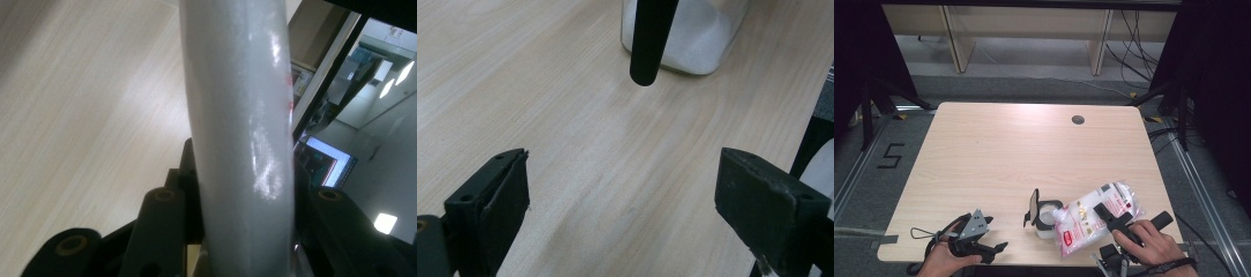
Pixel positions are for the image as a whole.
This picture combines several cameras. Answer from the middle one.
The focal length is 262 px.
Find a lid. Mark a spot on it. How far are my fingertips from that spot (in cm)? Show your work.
Where the fingertips would meet: at (624, 161), depth ≈ 11.4 cm
Lid: at (652, 39), depth ≈ 12.5 cm
Ahead = object depth - fingertip depth = 12.5 - 11.4 = 1.1 cm
Right of the fingertips ≈ 1.4 cm
Down from the fingertips ≈ -5.8 cm
Straight-line distance = √(ahead² + right² + down²) = √(1.1² + 1.4² + (-5.8)²) = 6.1 cm
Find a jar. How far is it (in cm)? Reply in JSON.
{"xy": [701, 36], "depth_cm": 18.7}
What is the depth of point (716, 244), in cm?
12.3
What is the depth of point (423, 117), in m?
0.165
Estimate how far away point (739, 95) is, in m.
0.168
